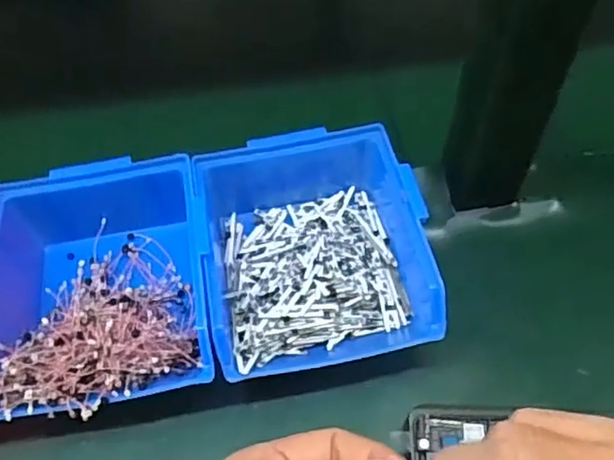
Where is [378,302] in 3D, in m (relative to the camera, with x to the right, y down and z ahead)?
(0.043, 0.044, 0.361)

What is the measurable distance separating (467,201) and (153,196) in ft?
0.703

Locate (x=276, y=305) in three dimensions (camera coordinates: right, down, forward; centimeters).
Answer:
(-1.8, 4.5, 35.6)

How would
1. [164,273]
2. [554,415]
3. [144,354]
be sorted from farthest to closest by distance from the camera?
[164,273]
[144,354]
[554,415]

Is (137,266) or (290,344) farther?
(137,266)

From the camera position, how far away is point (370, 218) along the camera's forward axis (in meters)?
0.398

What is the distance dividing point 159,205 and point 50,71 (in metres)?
0.764

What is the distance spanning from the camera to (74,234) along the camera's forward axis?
0.398m

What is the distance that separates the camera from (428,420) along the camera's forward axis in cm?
30.9

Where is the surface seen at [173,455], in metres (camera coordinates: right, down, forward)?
(-0.073, 0.123, 0.325)

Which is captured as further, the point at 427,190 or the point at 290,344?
the point at 427,190

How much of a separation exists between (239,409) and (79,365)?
91mm

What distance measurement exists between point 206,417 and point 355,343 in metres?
0.094

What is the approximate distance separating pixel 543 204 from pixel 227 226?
21.5cm

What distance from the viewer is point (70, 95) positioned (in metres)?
1.068

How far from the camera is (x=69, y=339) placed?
323 mm

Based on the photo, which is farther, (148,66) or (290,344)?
(148,66)

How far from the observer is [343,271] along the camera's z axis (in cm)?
37.3

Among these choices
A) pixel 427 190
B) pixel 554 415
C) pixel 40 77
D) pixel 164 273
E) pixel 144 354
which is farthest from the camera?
pixel 40 77

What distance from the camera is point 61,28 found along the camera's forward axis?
40.09 inches

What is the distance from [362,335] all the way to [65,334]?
16.7 centimetres

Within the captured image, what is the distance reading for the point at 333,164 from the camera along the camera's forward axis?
42.1cm

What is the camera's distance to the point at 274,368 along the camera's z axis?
1.068ft
